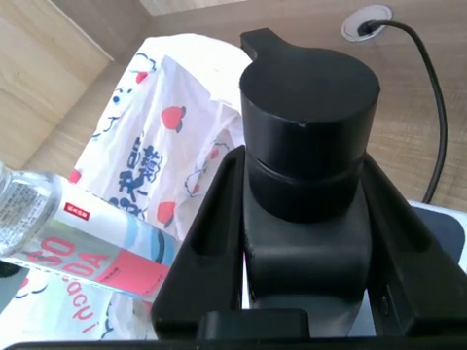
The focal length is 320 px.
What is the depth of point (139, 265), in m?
0.23
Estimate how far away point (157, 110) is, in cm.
32.7
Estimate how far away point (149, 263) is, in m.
0.23
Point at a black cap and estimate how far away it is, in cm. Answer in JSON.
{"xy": [310, 87], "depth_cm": 7.1}
